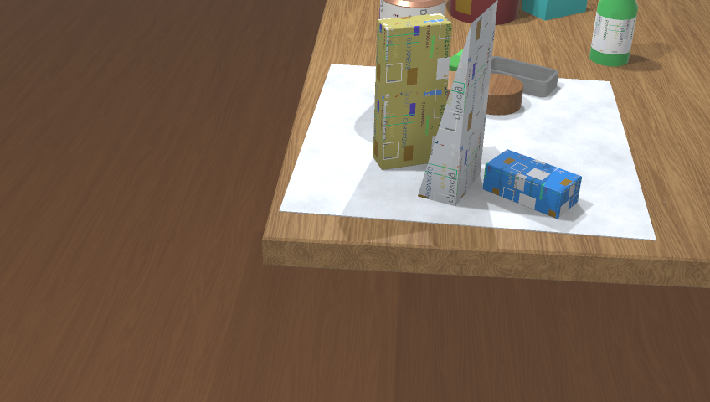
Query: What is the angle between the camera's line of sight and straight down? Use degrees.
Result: 59
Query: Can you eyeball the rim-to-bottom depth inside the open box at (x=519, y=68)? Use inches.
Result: 0.5
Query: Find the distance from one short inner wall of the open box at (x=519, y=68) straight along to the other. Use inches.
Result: 2.8
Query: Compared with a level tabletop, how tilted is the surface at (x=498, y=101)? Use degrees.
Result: 90
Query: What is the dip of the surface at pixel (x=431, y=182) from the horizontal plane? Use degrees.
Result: 90
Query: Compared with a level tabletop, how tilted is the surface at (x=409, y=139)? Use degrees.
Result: 90
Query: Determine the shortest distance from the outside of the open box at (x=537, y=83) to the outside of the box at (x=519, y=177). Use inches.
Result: 7.2
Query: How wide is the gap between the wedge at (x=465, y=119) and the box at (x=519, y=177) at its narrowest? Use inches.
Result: 0.5
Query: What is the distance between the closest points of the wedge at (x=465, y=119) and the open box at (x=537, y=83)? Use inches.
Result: 7.5
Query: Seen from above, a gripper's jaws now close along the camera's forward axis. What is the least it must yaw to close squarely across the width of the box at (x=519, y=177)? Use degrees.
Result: 40
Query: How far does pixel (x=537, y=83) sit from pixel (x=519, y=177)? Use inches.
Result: 9.1
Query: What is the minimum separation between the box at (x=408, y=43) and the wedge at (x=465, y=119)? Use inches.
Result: 0.3
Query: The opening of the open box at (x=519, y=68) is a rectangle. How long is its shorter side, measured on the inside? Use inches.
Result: 1.3
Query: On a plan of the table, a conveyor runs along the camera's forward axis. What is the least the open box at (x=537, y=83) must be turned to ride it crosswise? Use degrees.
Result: 31
